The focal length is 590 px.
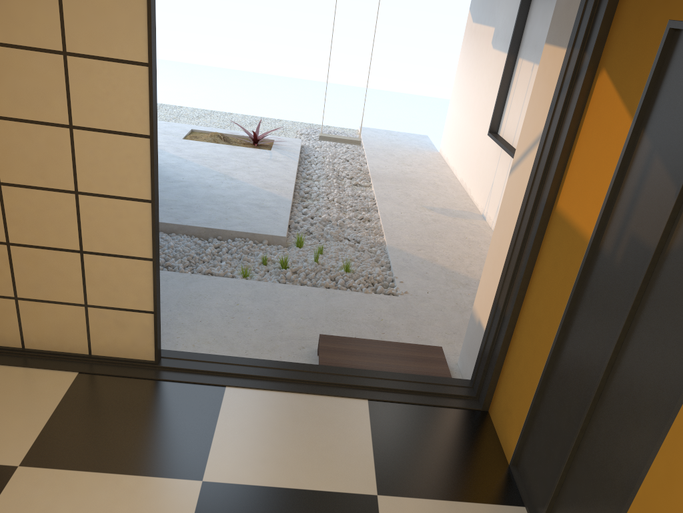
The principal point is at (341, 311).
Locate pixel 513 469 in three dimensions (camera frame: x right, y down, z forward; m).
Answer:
(0.72, 0.66, 2.46)

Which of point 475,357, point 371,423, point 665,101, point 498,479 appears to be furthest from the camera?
point 475,357

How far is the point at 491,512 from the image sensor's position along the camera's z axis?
2.25m

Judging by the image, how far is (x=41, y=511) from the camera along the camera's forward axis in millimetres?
1984

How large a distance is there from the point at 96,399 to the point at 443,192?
15.8 feet

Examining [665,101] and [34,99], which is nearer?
[665,101]

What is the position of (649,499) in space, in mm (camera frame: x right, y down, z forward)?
(810, 493, 1550)

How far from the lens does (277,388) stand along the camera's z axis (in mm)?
2746

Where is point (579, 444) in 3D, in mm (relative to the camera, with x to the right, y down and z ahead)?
(800, 443, 1977)

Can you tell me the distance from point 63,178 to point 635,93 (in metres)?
2.09

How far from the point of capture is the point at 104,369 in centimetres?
270

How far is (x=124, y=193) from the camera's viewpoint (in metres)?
2.38

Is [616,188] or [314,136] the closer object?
[616,188]

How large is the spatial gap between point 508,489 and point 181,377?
4.96ft

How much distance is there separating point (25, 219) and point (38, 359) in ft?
2.18

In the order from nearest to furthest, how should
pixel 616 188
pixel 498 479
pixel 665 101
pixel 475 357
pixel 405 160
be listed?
pixel 665 101 → pixel 616 188 → pixel 498 479 → pixel 475 357 → pixel 405 160

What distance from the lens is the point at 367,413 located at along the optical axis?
2.69m

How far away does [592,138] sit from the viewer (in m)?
2.07

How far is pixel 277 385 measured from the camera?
277cm

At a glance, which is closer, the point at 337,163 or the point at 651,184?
the point at 651,184

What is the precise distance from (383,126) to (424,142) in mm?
4537

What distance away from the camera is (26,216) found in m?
2.42

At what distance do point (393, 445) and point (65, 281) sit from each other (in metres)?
1.59
